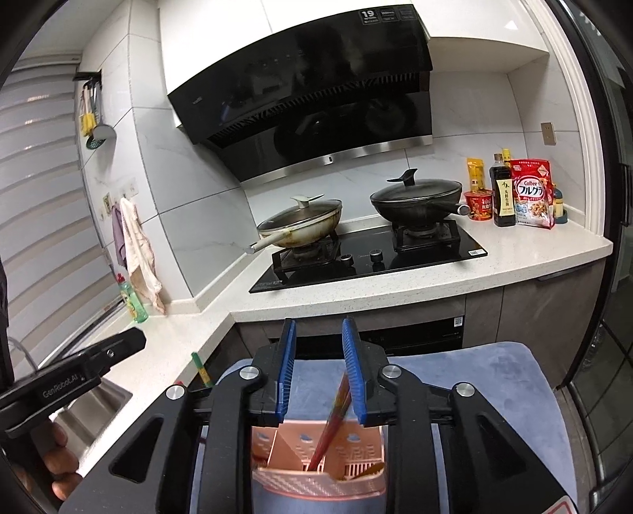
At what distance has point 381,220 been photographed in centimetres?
106.5

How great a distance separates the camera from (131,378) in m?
0.477

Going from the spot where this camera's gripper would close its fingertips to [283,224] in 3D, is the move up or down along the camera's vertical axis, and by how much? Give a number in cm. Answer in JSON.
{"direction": "up", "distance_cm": 17.3}

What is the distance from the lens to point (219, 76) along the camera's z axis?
22.96 inches

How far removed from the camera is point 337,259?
842 mm

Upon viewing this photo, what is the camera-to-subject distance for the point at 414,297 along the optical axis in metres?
0.568

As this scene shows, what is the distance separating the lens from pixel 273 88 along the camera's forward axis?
62.8cm

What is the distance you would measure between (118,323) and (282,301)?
0.774 m

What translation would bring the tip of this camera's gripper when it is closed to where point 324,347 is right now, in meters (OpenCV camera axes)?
(0.016, 0.209, 0.577)

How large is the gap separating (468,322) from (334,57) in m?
0.868

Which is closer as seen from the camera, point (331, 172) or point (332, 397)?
point (332, 397)

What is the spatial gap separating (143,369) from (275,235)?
557mm

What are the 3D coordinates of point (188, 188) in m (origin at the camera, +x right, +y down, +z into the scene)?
(-0.479, -0.288, 0.784)

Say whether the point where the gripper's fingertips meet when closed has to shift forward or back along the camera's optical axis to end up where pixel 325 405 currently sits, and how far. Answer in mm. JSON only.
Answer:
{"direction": "forward", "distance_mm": 266}

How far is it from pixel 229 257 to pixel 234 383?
98.7 centimetres

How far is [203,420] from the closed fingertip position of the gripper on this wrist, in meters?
0.080

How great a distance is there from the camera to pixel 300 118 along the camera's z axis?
32.04 inches

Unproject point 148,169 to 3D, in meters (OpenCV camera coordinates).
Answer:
(-0.540, -0.306, 0.600)

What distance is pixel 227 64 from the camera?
1.814ft

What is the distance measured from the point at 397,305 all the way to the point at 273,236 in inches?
15.24

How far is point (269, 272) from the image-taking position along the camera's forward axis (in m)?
0.908

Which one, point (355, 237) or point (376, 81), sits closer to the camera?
point (376, 81)

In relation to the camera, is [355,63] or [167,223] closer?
[355,63]

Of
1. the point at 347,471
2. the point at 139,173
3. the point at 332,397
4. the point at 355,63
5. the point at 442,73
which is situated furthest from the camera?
the point at 442,73

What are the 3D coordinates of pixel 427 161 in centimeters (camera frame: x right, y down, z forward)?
(48.3, -46.2, 93.5)

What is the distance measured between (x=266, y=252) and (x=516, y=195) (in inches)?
44.76

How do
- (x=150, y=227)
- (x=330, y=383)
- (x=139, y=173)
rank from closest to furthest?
(x=330, y=383) → (x=139, y=173) → (x=150, y=227)
